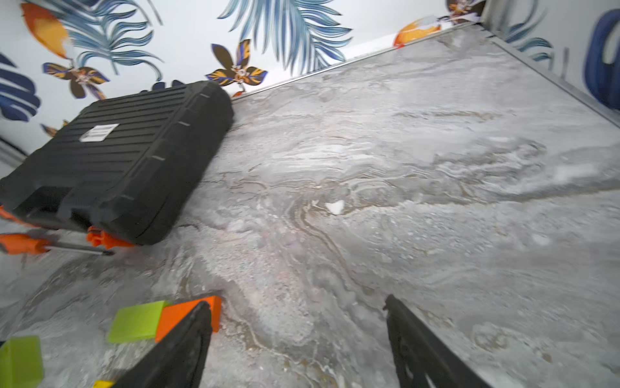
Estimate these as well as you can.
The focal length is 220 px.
the yellow-green block seen at x=136, y=321 L/R ... Left.
camera range to the yellow-green block seen at x=136, y=321 ... 22.5 cm.
the black case seen at x=119, y=185 separation from fingertips ... 28.0 cm.
end effector tip to the orange block seen at x=173, y=313 distance ... 19.1 cm.
